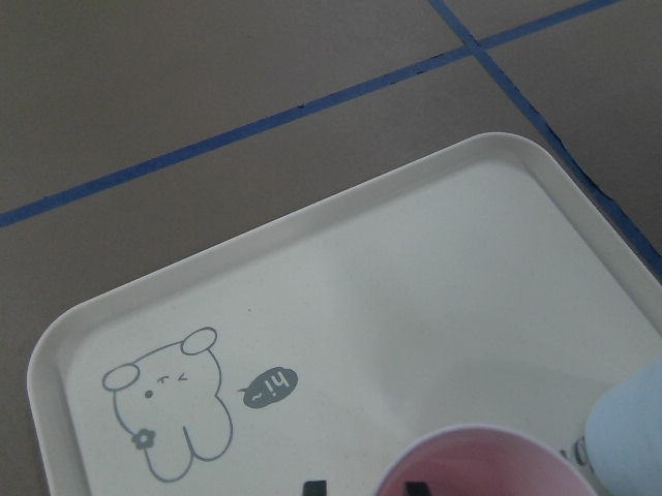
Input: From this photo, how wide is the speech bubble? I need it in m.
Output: 0.015 m.
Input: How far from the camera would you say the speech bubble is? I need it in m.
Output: 0.240 m.
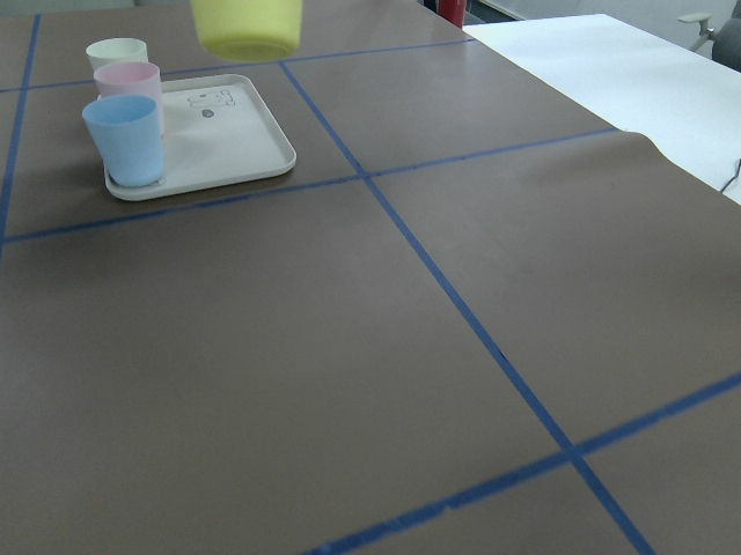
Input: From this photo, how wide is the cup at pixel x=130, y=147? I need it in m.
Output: 0.067 m.
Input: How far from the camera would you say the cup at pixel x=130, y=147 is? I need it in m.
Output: 0.578 m.
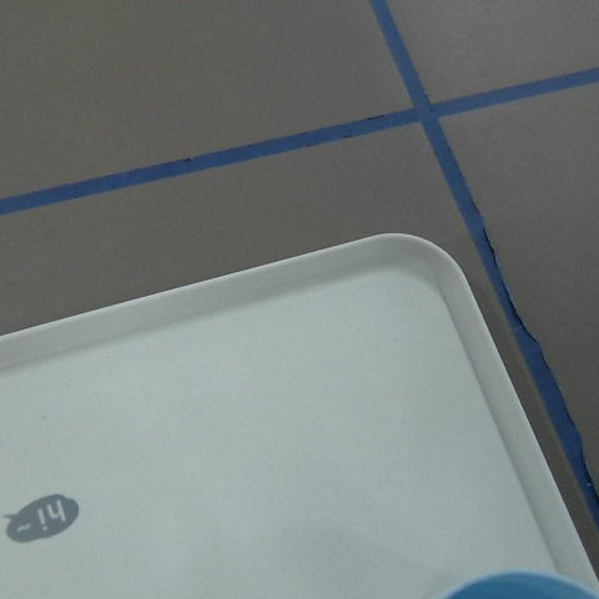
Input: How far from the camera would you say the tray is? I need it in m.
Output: 0.255 m.
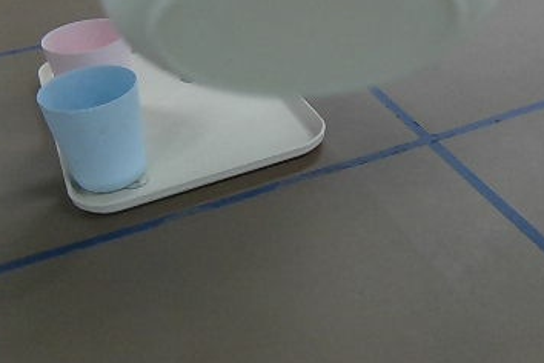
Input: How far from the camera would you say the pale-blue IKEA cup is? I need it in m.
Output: 0.550 m.
